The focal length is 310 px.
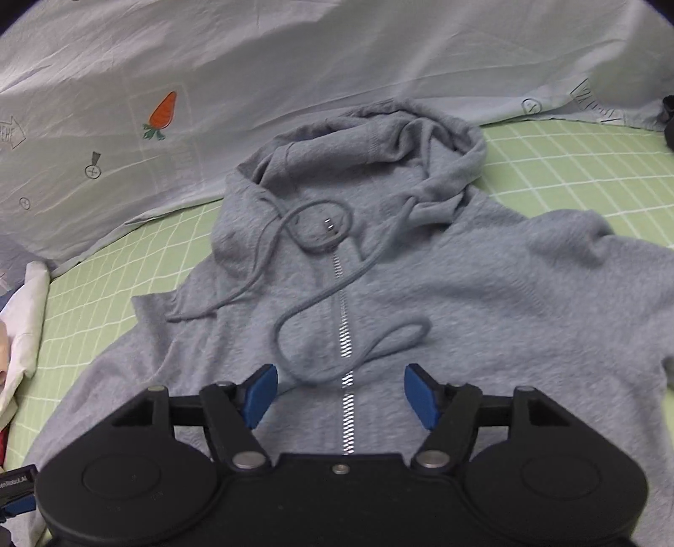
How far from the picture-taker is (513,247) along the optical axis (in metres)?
0.166

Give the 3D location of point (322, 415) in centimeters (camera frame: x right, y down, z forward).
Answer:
(-1.1, 6.9, 16.4)

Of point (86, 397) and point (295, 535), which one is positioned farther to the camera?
point (86, 397)

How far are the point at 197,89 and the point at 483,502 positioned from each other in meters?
0.413

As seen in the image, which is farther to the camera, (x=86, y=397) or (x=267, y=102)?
(x=267, y=102)

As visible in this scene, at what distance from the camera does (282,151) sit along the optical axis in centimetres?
27.0

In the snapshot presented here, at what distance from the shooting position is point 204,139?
337 mm

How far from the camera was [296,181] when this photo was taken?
28.2 centimetres

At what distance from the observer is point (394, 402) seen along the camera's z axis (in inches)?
6.24

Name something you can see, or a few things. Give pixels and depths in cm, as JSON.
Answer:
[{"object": "pale printed sheet", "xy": [211, 84], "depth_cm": 28.2}, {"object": "grey zip hoodie", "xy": [421, 295], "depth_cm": 18.6}, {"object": "green checked sheet", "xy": [569, 168], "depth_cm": 23.3}, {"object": "zipper", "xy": [346, 337], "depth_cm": 18.7}, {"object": "carrot motif", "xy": [162, 112], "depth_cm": 29.3}]

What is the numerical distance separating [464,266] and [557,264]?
60mm

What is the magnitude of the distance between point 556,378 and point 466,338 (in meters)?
0.057

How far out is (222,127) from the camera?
33.0 cm

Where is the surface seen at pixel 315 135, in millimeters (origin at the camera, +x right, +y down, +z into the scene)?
(-30, -168, 310)

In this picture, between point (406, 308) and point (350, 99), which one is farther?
point (350, 99)

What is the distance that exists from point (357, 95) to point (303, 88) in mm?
64

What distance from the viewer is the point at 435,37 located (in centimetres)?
25.4

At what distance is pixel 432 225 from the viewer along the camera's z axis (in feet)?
0.690
